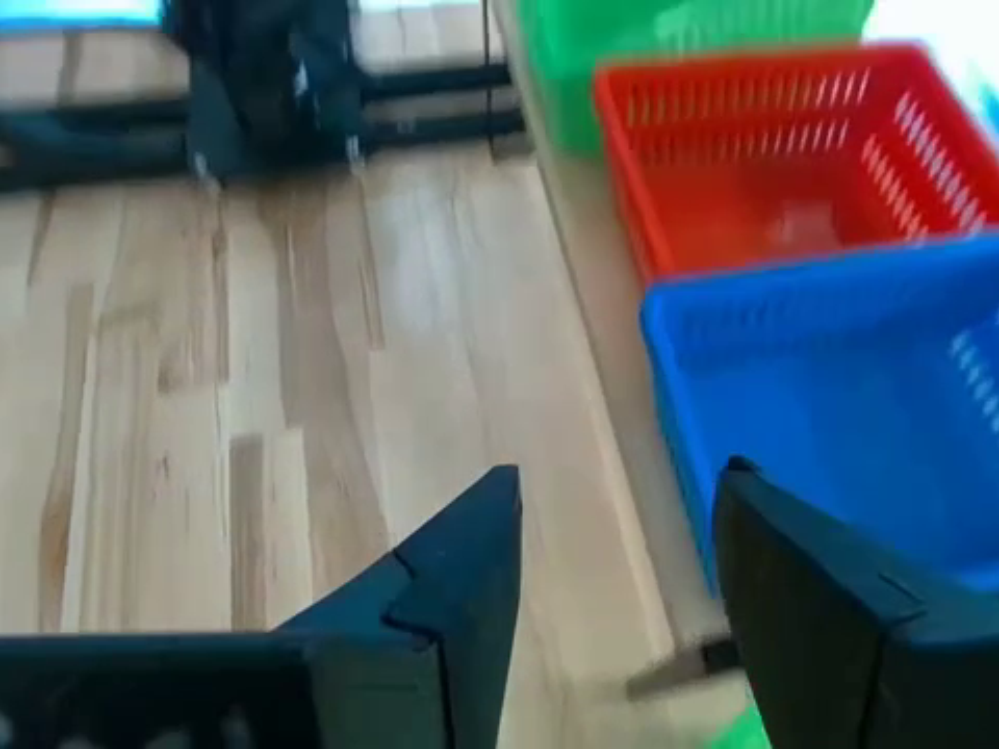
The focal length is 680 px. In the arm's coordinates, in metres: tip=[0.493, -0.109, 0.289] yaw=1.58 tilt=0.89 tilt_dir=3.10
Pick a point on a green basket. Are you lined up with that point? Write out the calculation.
Green basket: pixel (583, 32)
Going straight down, the gripper lands at: (552, 683)
Gap right in the image ≈ 0.006 m
Gap up in the image ≈ 0.281 m
Image right, in the arm's axes = (cos(yaw), sin(yaw)) = (cos(1.58), sin(1.58)) = (-0.009, 1.000)
Image up, in the arm's axes = (-sin(yaw), cos(yaw)) = (-1.000, -0.009)
Move = gap right * image right + gap up * image up = 0.006 * (-0.009, 1.000) + 0.281 * (-1.000, -0.009) = (-0.281, 0.003) m
New position = tip + move = (0.493, -0.109) + (-0.281, 0.003) = (0.212, -0.106) m
Distance to move = sqrt((-0.281)^2 + 0.003^2) = 0.281 m
Lined up (within 0.02 m)? 0.281 >= 0.02, so no
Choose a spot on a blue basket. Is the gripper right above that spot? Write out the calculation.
Blue basket: pixel (904, 373)
Going straight down, the gripper lands at: (552, 683)
Gap right in the image ≈ 0.143 m
Gap up in the image ≈ 0.106 m
Image right, in the arm's axes = (cos(yaw), sin(yaw)) = (cos(1.58), sin(1.58)) = (-0.009, 1.000)
Image up, in the arm's axes = (-sin(yaw), cos(yaw)) = (-1.000, -0.009)
Move = gap right * image right + gap up * image up = 0.143 * (-0.009, 1.000) + 0.106 * (-1.000, -0.009) = (-0.107, 0.142) m
New position = tip + move = (0.493, -0.109) + (-0.107, 0.142) = (0.386, 0.033) m
Distance to move = sqrt((-0.107)^2 + 0.142^2) = 0.178 m
Lined up (within 0.02 m)? 0.178 >= 0.02, so no
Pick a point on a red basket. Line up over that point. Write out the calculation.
Red basket: pixel (798, 155)
Going straight down, the gripper lands at: (552, 683)
Gap right in the image ≈ 0.122 m
Gap up in the image ≈ 0.240 m
Image right, in the arm's axes = (cos(yaw), sin(yaw)) = (cos(1.58), sin(1.58)) = (-0.009, 1.000)
Image up, in the arm's axes = (-sin(yaw), cos(yaw)) = (-1.000, -0.009)
Move = gap right * image right + gap up * image up = 0.122 * (-0.009, 1.000) + 0.240 * (-1.000, -0.009) = (-0.241, 0.120) m
New position = tip + move = (0.493, -0.109) + (-0.241, 0.120) = (0.252, 0.011) m
Distance to move = sqrt((-0.241)^2 + 0.120^2) = 0.269 m
Lined up before the move (within 0.02 m)? 0.269 >= 0.02, so no
